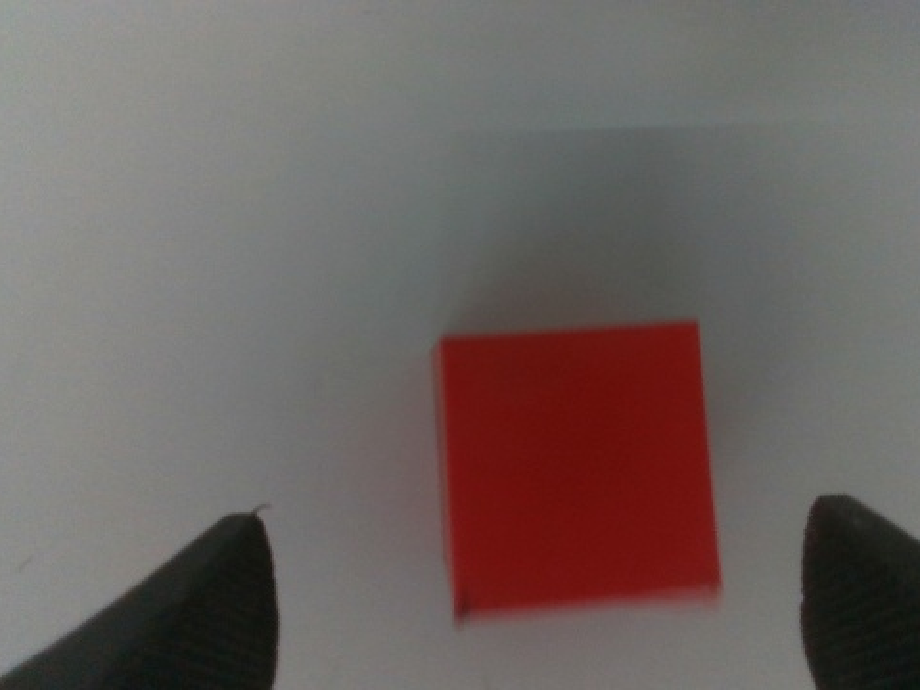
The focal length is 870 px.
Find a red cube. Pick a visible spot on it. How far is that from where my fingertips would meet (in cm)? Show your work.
Where the fingertips would meet: at (539, 571), depth ≈ 11.9 cm
Red cube: at (574, 470), depth ≈ 16.5 cm
Ahead = object depth - fingertip depth = 16.5 - 11.9 = 4.6 cm
Right of the fingertips ≈ 0.8 cm
Down from the fingertips ≈ -0.7 cm
Distance = √(ahead² + right² + down²) = √(4.6² + 0.8² + (-0.7)²) = 4.7 cm
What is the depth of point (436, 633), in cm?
20.6
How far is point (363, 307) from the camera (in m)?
0.209
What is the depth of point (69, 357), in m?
0.196
